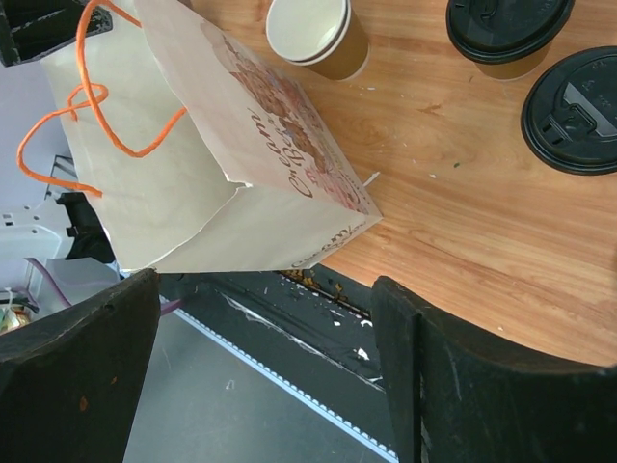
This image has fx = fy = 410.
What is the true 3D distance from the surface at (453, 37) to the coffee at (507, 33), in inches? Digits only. 1.6
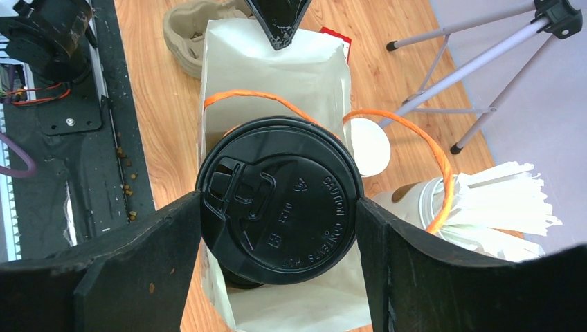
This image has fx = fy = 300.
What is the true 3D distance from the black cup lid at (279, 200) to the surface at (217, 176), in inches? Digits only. 1.2
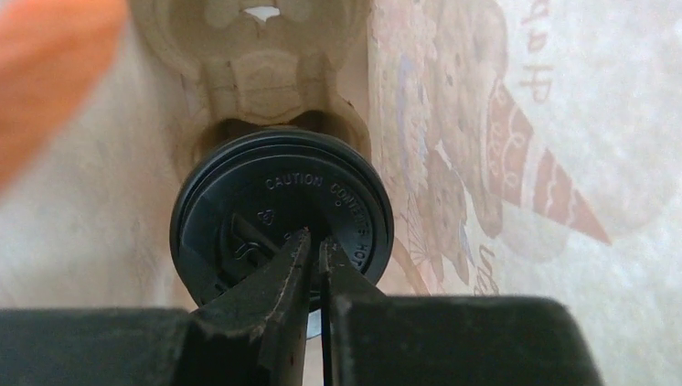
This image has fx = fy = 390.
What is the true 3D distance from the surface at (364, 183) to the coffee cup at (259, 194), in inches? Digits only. 1.5
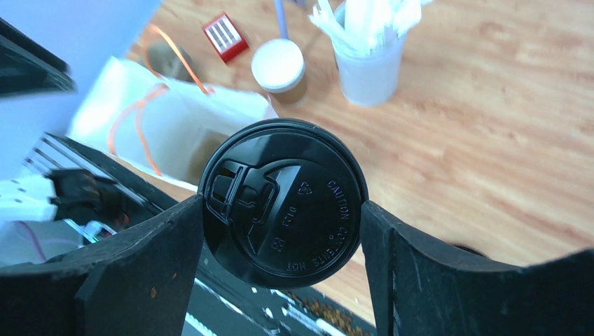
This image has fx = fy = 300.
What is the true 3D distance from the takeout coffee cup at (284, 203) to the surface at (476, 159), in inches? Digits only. 18.0
